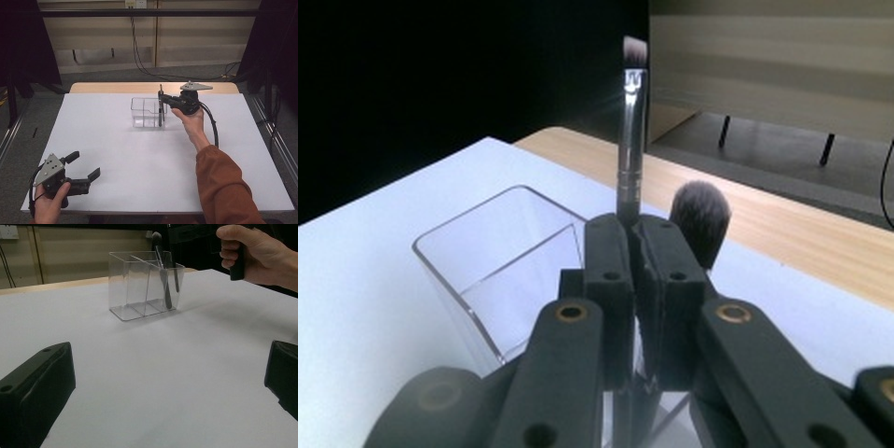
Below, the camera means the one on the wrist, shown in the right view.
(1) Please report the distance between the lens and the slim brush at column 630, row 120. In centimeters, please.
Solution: 10.8 centimeters.
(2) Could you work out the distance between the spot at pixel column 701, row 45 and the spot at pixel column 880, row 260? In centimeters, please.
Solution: 127.7 centimeters.
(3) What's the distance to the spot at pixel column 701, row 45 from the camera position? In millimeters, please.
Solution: 1384 millimeters.
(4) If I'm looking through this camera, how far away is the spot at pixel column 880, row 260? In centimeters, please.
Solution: 28.8 centimeters.
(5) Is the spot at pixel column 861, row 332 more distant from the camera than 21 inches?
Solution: No.
